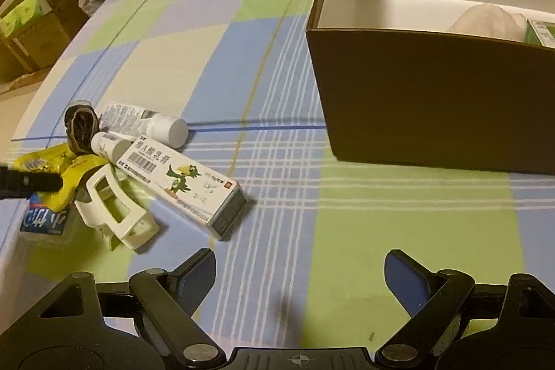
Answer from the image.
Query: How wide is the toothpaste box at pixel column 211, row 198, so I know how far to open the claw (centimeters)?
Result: 4 cm
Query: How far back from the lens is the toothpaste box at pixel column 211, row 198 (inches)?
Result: 9 in
